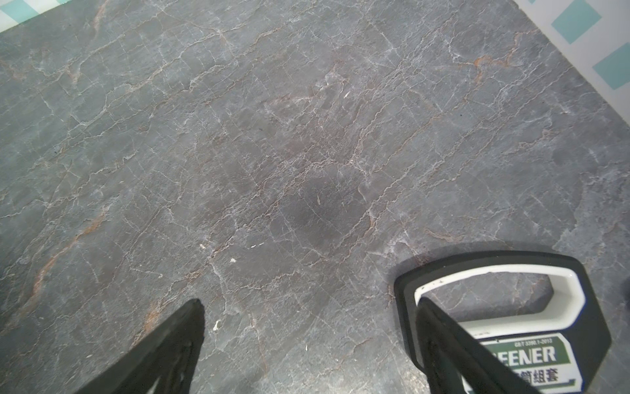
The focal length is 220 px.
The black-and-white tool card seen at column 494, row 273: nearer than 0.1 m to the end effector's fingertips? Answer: no
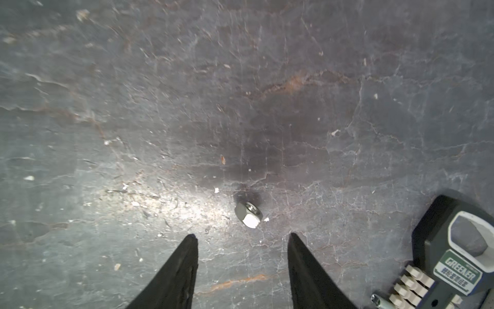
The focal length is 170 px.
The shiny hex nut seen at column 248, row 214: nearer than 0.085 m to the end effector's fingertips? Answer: yes
